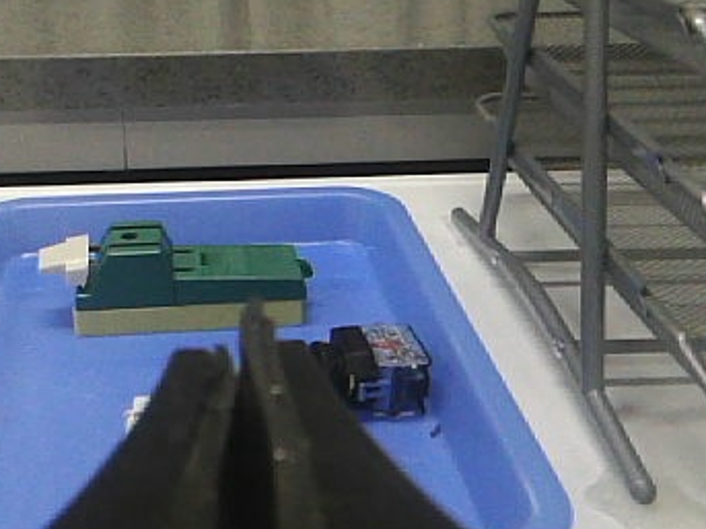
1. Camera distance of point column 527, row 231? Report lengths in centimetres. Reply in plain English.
From the look of it, point column 527, row 231 is 64.7 cm from the camera.
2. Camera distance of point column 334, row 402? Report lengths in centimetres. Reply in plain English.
From the look of it, point column 334, row 402 is 9.9 cm from the camera.
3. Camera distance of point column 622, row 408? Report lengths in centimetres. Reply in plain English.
From the look of it, point column 622, row 408 is 49.3 cm from the camera.
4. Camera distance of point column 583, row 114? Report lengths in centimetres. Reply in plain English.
From the look of it, point column 583, row 114 is 44.4 cm from the camera.
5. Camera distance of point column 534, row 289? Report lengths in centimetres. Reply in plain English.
From the look of it, point column 534, row 289 is 54.9 cm from the camera.
